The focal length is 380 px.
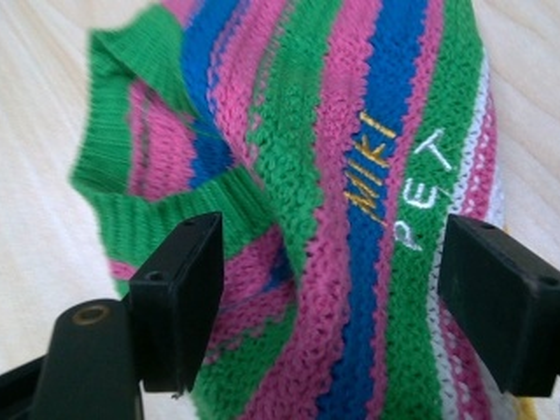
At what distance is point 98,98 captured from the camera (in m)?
0.14

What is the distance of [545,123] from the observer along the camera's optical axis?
0.13 m

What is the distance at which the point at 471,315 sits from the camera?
79 millimetres

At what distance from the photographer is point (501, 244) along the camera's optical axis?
7.5cm

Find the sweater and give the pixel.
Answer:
[319, 202]

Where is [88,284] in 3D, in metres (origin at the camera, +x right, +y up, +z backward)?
(-0.071, -0.028, -0.144)

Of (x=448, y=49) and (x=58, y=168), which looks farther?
(x=58, y=168)

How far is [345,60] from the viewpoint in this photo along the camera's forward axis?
112mm

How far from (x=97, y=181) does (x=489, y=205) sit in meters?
0.12

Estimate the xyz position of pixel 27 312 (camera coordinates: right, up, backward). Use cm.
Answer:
(-9.5, -3.8, -14.6)

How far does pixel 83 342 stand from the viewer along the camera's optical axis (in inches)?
2.29

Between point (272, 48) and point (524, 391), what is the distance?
0.10m

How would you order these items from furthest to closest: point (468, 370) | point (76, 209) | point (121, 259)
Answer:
point (76, 209) → point (121, 259) → point (468, 370)

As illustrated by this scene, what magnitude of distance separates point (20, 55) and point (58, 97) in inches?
1.16

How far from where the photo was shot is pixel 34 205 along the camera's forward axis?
0.15 meters

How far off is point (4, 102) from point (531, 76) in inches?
8.24

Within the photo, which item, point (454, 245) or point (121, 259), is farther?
point (121, 259)

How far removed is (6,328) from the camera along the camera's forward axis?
0.15 meters
